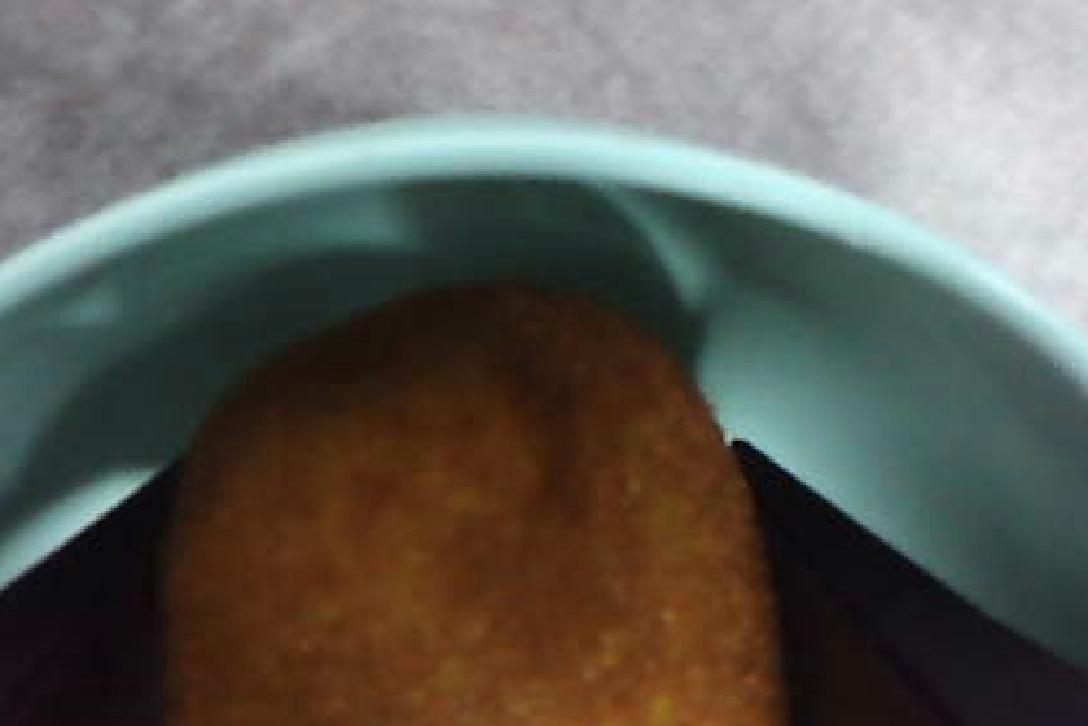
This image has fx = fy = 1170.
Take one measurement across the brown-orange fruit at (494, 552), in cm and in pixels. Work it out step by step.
Actual span: about 4.9 cm
Edge pixels: (167, 552), (762, 552)
Span in pixels = 762 - 167 = 595 px
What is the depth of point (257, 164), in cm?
10.1
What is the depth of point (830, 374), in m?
0.12
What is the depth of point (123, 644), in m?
0.10
